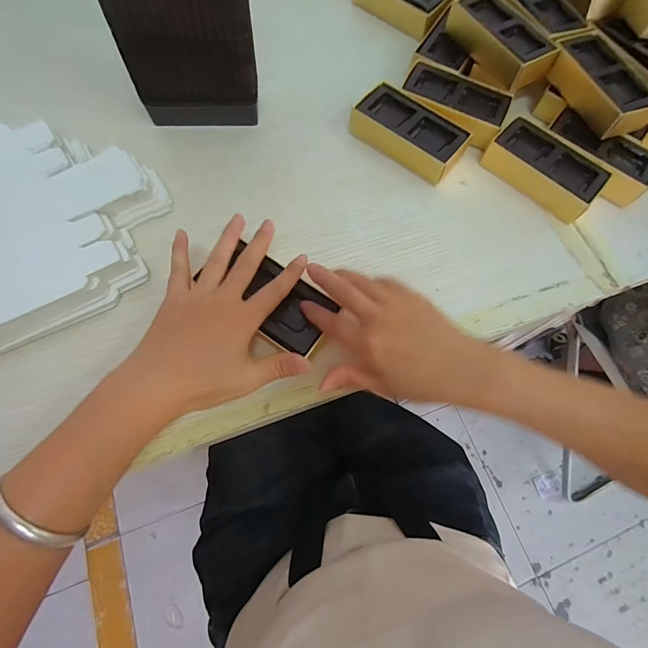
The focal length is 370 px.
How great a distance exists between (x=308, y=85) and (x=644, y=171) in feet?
1.201

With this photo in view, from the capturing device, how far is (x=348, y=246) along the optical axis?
1.156ft

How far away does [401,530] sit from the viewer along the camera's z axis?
1.149 feet

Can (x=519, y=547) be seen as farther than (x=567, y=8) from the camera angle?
Yes

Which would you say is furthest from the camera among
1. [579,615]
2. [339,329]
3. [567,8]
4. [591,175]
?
[579,615]

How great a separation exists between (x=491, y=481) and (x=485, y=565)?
0.703 meters

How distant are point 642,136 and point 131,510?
1187mm

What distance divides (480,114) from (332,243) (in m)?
0.216

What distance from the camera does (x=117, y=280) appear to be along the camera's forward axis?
31.9 cm

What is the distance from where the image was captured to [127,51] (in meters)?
0.332

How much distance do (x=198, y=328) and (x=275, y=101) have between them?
29.7cm

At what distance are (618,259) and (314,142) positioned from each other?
0.330 metres

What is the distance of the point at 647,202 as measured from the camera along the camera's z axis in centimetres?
36.5

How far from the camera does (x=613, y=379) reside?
2.104 ft

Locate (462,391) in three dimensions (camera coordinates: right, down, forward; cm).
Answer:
(9.5, 4.6, 24.5)

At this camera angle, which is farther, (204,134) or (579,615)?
(579,615)

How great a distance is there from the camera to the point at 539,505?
0.927 metres

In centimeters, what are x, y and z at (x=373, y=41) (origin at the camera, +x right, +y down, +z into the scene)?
(6.2, -35.2, 46.2)

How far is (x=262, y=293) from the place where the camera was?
28.5 centimetres

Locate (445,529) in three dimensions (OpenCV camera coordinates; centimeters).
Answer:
(12.3, 20.7, 36.2)

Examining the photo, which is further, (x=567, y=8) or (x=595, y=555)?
(x=595, y=555)

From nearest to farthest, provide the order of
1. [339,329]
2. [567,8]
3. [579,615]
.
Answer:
[339,329], [567,8], [579,615]

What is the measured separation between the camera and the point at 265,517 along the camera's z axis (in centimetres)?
38.0
